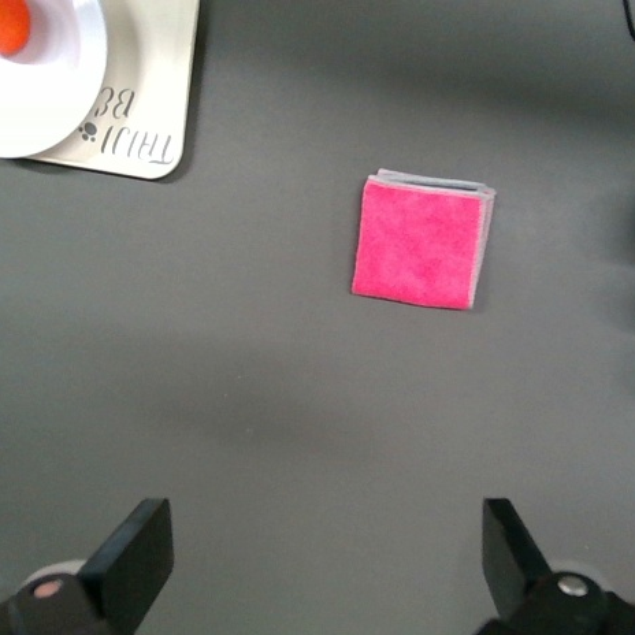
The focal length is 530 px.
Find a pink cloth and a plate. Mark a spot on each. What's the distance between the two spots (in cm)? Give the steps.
Pink cloth: at (422, 225), depth ≈ 51.3 cm
Plate: at (21, 101), depth ≈ 55.6 cm
Difference across the image ≈ 44.2 cm
Depth difference = 55.6 - 51.3 = 4.3 cm
Distance = sqrt(difference across the image^2 + depth difference^2) = sqrt(44.2^2 + 4.3^2) = 44.4 cm
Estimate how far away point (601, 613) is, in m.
0.097
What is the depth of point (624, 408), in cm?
53.2
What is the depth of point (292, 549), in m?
0.599
